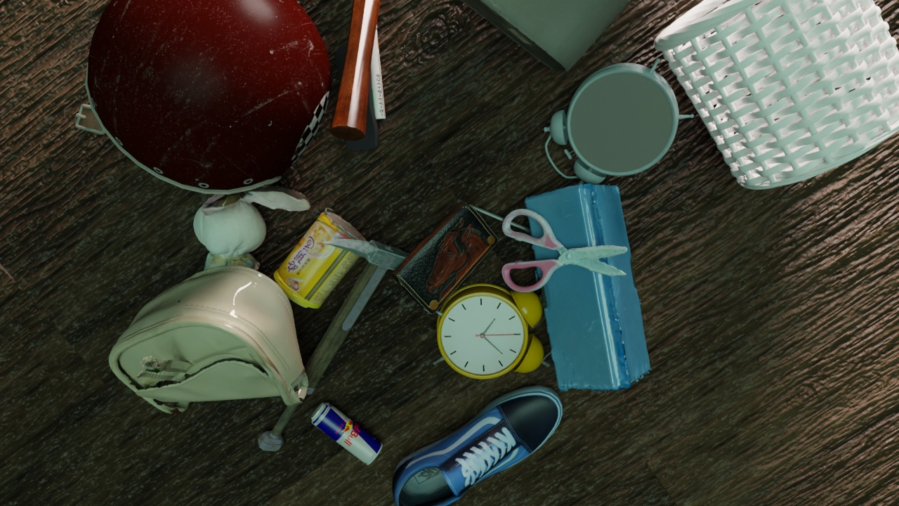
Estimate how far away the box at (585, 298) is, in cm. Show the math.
Opposite edges: (571, 186), (607, 390)
Actual size across the line of sight ~ 24.4 cm
Size in pixels = sqrt((607 - 571)**2 + (390 - 186)**2) = 207 px
Focal length ~ 640 px
Depth = focal length * actual size / size in pixels = 640 * 24.4 / 207 = 75.4 cm
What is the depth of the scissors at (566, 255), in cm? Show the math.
Opposite edges: (501, 271), (626, 273)
Actual size across the line of sight ~ 13.8 cm
Size in pixels = sqrt((626 - 501)**2 + (273 - 271)**2) = 125 px
Depth = focal length * actual size / size in pixels = 640 * 13.8 / 125 = 70.7 cm
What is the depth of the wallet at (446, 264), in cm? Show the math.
Opposite edges: (480, 214), (411, 295)
Actual size across the line of sight ~ 12.5 cm
Size in pixels = sqrt((480 - 411)**2 + (295 - 214)**2) = 106 px
Depth = focal length * actual size / size in pixels = 640 * 12.5 / 106 = 75.5 cm
